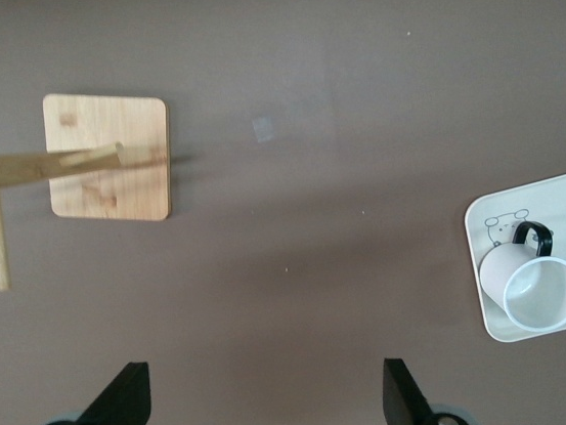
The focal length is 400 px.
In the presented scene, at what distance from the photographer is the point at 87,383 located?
0.608 metres

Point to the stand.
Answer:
(110, 157)

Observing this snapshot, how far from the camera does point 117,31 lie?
1.686 feet

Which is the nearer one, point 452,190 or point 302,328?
point 452,190

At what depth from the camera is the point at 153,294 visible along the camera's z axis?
0.576 m

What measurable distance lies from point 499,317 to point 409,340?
13.2cm

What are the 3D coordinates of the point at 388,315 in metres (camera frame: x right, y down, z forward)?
(0.152, 0.149, 0.563)

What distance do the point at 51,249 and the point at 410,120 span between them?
20.88 inches

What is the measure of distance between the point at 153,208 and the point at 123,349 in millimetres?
226

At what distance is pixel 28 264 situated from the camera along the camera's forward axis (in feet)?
1.898

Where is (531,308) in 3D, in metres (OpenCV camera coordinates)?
(0.339, 0.131, 0.524)

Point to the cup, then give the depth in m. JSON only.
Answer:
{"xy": [539, 290], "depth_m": 0.533}

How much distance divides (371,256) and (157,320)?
324 millimetres

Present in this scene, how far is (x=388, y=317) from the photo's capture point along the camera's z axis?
56.3cm

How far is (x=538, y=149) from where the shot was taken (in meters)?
0.511

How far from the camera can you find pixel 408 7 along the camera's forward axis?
0.490m

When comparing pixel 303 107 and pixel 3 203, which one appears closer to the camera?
pixel 303 107

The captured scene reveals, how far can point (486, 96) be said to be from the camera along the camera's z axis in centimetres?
50.3

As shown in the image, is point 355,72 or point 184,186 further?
point 184,186
